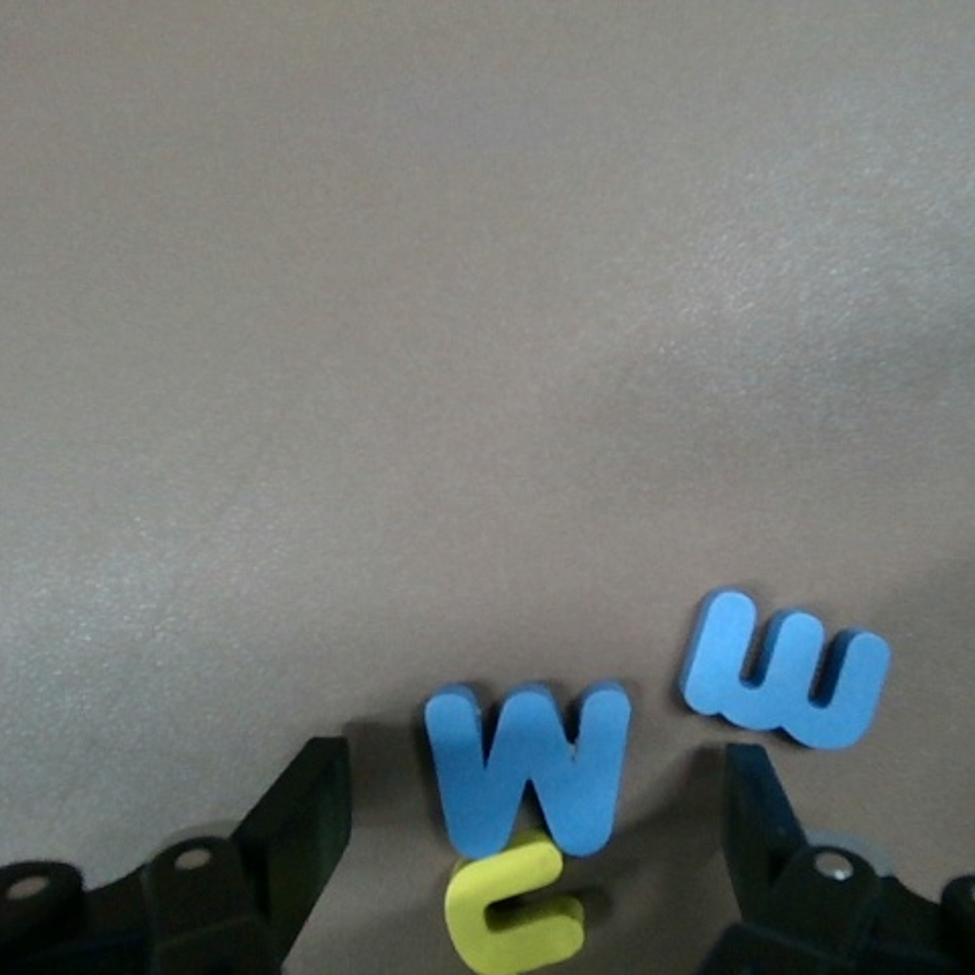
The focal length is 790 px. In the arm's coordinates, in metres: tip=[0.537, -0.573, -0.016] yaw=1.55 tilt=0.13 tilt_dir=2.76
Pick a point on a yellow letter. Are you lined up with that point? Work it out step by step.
Yellow letter: pixel (470, 908)
Going straight down, the gripper lands at: (535, 794)
Error right in the picture ≈ -0.013 m
Error up in the picture ≈ -0.016 m
Picture right, in the arm's axes = (cos(yaw), sin(yaw)) = (cos(1.55), sin(1.55)) = (0.021, 1.000)
Picture up, in the arm's axes = (-sin(yaw), cos(yaw)) = (-1.000, 0.021)
Move = error right × picture right + error up × picture up = -0.013 × (0.021, 1.000) + (-0.016) × (-1.000, 0.021) = (0.016, -0.013) m
Target = tip + move = (0.537, -0.573) + (0.016, -0.013) = (0.553, -0.586) m
Length of the move = √(0.016² + (-0.013)²) = 0.021 m
Lined up (within 0.02 m)? 0.021 ≥ 0.02, so no
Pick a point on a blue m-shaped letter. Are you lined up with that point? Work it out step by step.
Blue m-shaped letter: pixel (787, 673)
Going straight down, the gripper lands at: (535, 794)
Error right in the picture ≈ 0.048 m
Error up in the picture ≈ 0.028 m
Picture right, in the arm's axes = (cos(yaw), sin(yaw)) = (cos(1.55), sin(1.55)) = (0.021, 1.000)
Picture up, in the arm's axes = (-sin(yaw), cos(yaw)) = (-1.000, 0.021)
Move = error right × picture right + error up × picture up = 0.048 × (0.021, 1.000) + 0.028 × (-1.000, 0.021) = (-0.027, 0.049) m
Target = tip + move = (0.537, -0.573) + (-0.027, 0.049) = (0.510, -0.524) m
Length of the move = √((-0.027)² + 0.049²) = 0.056 m
Lined up (within 0.02 m)? 0.056 ≥ 0.02, so no
